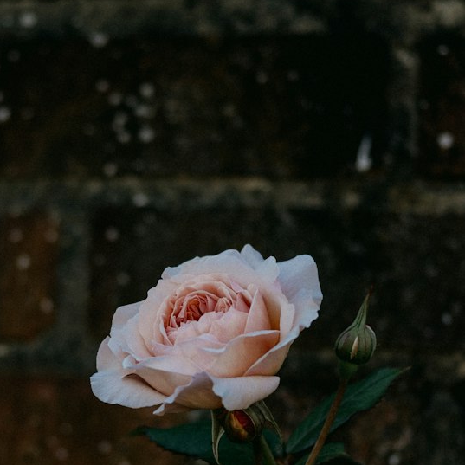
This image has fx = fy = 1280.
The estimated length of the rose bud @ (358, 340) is 27 mm.
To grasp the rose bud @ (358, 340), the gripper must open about 13 mm.
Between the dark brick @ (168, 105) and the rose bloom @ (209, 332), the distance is 225 mm.
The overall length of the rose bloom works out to 89 mm.
